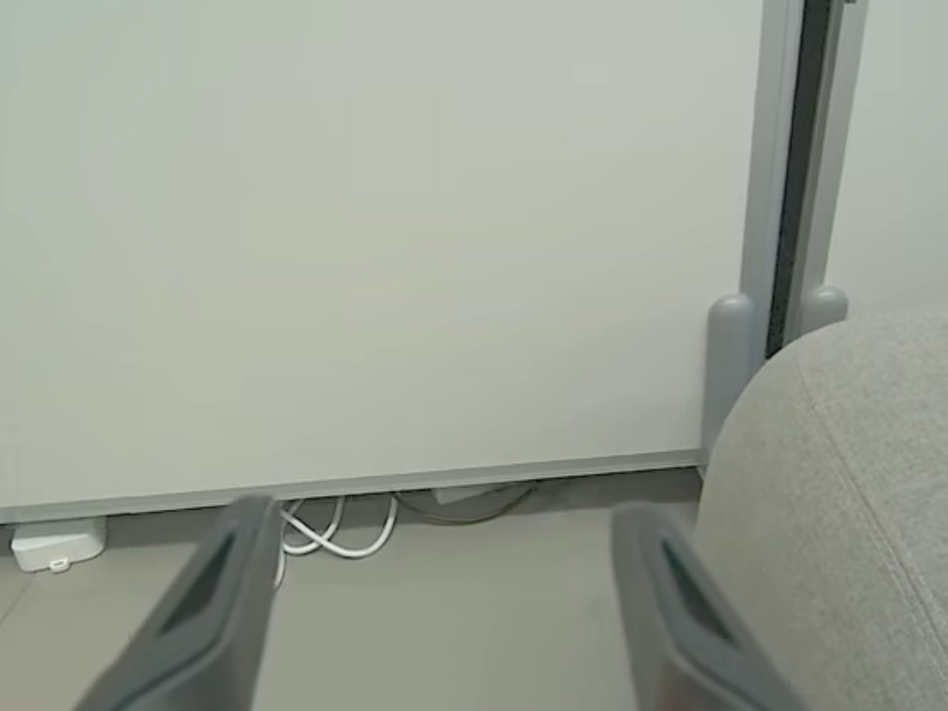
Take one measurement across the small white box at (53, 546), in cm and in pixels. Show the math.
Physical size ~ 9.9 cm
Endpoints: (13, 550), (105, 542)
Size in the image = sqrt((105 - 13)**2 + (550 - 542)**2) = 92 px
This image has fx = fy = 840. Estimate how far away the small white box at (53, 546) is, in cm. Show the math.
Depth = focal length * physical size / size in the image = 840 * 9.9 / 92 = 90.4 cm
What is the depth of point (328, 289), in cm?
74.8
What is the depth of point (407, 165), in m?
0.684
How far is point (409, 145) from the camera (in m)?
0.674
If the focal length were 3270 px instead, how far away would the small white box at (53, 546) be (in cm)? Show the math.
Depth = focal length * physical size / size in the image = 3270 * 9.9 / 92 = 351.9 cm
